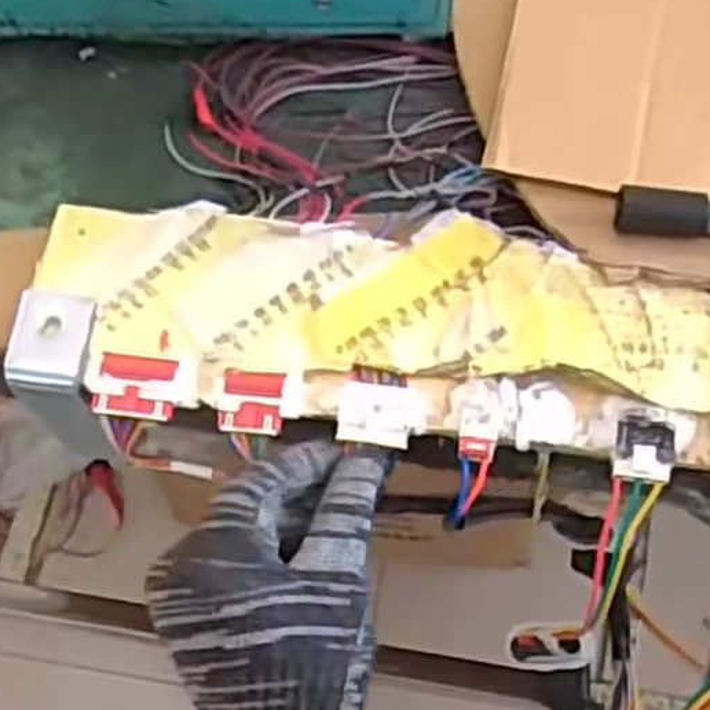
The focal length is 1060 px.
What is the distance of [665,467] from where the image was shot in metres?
0.39

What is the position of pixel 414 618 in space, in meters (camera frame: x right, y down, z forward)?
(0.066, 0.290, 1.140)

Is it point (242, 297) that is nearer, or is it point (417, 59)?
point (242, 297)

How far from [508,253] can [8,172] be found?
230 mm

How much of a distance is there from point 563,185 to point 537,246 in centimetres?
3.3

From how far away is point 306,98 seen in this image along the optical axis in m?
0.50

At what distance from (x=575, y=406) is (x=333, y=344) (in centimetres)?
9.8

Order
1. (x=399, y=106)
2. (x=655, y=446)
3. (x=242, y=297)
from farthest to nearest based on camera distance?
(x=399, y=106), (x=242, y=297), (x=655, y=446)

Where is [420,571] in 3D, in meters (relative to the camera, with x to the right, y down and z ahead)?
(0.071, 0.237, 1.135)

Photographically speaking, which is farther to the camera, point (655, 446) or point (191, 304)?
point (191, 304)

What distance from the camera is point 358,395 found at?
1.358 feet

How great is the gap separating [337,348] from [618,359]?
0.359 feet

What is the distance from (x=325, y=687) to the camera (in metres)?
0.36

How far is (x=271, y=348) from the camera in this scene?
0.42m

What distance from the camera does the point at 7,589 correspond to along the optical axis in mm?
959

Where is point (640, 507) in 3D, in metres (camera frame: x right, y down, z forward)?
(0.107, 0.057, 0.391)

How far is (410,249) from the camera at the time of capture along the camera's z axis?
1.441 ft

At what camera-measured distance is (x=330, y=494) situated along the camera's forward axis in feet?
1.29

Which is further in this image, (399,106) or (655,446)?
(399,106)

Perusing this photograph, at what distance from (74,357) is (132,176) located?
0.336ft

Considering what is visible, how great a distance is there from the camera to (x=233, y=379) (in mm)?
419

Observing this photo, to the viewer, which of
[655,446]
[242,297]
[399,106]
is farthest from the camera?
[399,106]

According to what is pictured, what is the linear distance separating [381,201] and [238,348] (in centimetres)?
8.9
